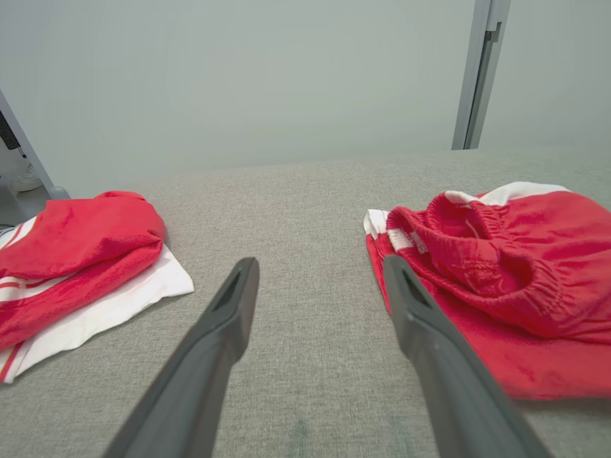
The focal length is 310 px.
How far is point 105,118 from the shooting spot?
70.0 centimetres

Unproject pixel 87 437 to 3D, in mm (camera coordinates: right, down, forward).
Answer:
(-114, 109, 161)

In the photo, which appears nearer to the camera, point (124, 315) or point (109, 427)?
point (109, 427)

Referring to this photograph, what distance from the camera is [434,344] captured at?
6.7 centimetres

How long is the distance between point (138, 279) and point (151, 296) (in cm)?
3.1

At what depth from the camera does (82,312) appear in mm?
222

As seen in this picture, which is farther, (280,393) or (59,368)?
(59,368)

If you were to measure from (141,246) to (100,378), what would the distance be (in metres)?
0.098

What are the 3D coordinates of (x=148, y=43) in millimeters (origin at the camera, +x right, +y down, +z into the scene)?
(-297, -351, 619)

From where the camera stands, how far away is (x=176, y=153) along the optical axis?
74.1 centimetres

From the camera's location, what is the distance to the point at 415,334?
0.241 ft

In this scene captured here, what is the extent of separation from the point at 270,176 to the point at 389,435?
323 millimetres

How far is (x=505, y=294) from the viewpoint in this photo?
14.9cm

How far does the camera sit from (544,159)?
364 millimetres

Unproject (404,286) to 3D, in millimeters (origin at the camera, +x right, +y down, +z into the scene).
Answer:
(28, 16, 85)

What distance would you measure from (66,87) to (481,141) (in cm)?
90.0

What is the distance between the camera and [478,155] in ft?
1.293

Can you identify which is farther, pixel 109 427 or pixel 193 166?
pixel 193 166

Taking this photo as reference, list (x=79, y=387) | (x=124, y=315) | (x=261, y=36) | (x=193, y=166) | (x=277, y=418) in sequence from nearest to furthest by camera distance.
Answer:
(x=277, y=418) < (x=79, y=387) < (x=124, y=315) < (x=261, y=36) < (x=193, y=166)

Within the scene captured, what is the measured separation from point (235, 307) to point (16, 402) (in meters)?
0.201

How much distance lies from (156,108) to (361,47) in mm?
436

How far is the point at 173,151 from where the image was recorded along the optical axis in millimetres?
739

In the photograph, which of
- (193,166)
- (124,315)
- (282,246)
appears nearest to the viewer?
(124,315)
